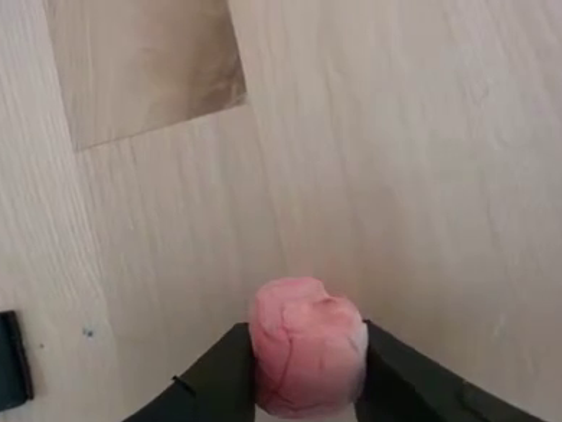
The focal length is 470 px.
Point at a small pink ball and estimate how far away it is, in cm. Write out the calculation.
Pixel: (307, 329)
Endpoints: (308, 278), (308, 416)
Span in pixels = 416 - 278 = 138 px
Physical span ≈ 2.6 cm
Distance = focal length × physical span / span in pixels = 470 × 2.6 / 138 = 8.9 cm
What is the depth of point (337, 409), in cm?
8.5
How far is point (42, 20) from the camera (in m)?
0.11
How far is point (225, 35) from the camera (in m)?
0.10
